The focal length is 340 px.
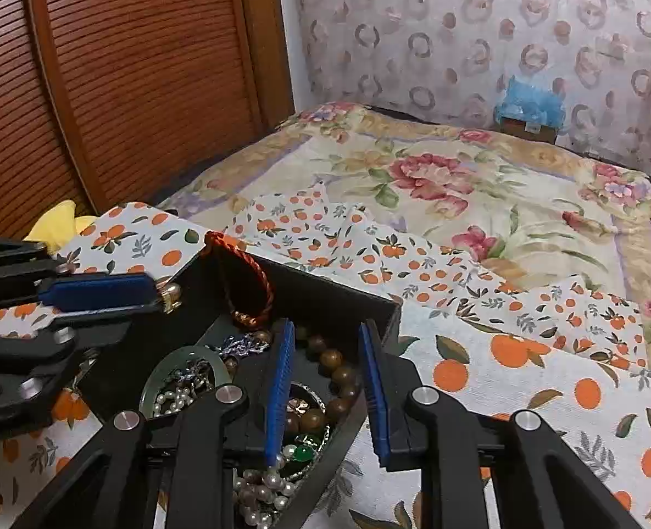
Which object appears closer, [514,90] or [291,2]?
[514,90]

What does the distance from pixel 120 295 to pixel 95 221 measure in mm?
311

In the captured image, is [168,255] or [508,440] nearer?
[508,440]

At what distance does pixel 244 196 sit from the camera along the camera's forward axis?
0.825 meters

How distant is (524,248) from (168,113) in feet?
3.376

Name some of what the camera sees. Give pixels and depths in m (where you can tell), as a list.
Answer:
- green bangle (186, 361)
- orange-print cloth (576, 399): 0.152 m
- red cord bracelet (252, 284)
- black jewelry box (329, 298): 0.178 m

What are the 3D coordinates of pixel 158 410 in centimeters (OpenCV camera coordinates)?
(-10.4, 9.3, 17.9)

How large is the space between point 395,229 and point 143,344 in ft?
2.061

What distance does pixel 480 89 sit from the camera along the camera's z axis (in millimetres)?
1525

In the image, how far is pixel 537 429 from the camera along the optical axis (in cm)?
6.2

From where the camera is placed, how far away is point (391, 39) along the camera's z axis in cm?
157.5

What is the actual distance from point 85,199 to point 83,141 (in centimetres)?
17.2

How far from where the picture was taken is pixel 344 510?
0.452 feet

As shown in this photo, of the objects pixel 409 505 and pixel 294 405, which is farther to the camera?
pixel 294 405

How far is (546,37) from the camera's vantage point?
3.738ft

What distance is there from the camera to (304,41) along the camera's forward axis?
182.2 centimetres

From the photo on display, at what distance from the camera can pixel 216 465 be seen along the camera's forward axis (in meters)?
0.057

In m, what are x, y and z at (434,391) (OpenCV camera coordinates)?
(0.028, 0.033, 0.079)
